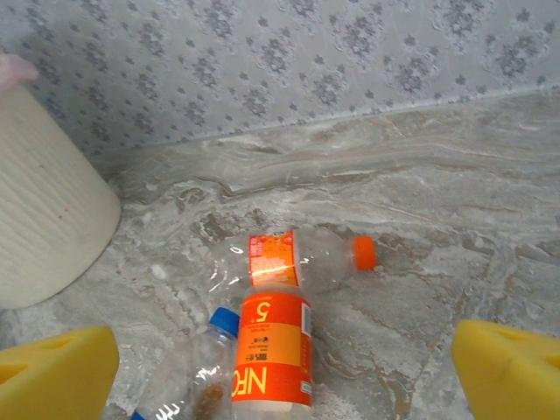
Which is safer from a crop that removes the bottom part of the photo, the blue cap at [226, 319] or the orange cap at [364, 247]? the orange cap
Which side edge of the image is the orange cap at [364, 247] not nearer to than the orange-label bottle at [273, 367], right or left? left
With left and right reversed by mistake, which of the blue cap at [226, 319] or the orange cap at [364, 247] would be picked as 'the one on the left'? the orange cap
